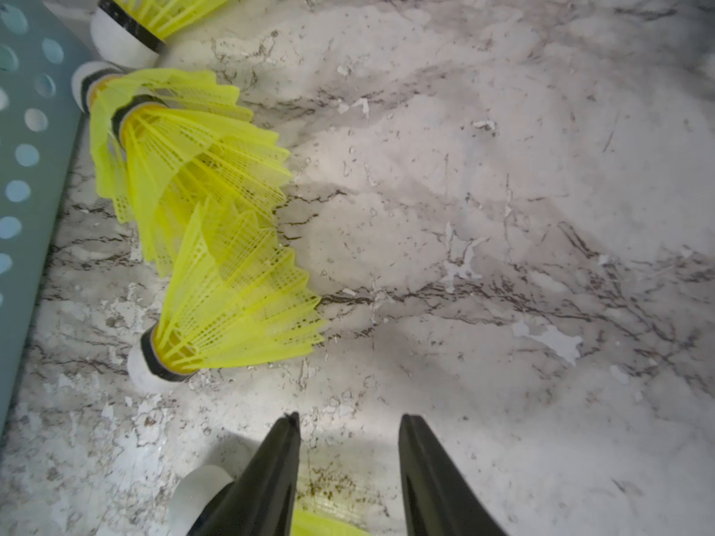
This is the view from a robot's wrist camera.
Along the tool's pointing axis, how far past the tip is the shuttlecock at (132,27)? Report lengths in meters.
0.098

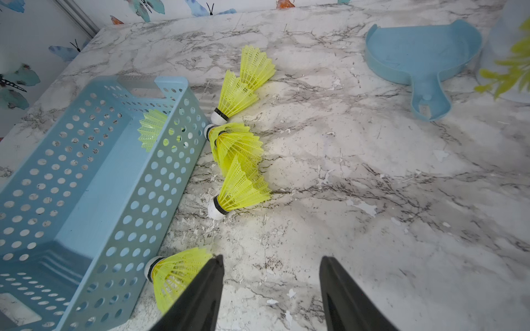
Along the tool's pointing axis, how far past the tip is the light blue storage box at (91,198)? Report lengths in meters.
0.185

